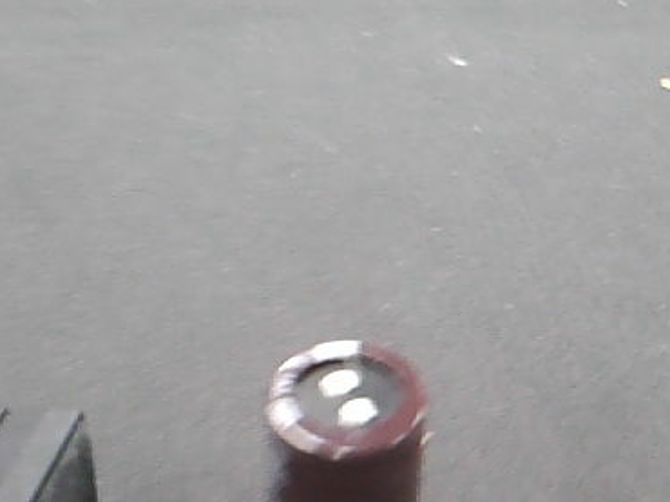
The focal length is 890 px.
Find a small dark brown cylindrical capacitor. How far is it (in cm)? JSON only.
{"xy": [344, 408], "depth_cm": 15.3}
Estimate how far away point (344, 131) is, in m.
0.36
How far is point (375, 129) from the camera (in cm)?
35.9
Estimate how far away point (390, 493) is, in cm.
15.6
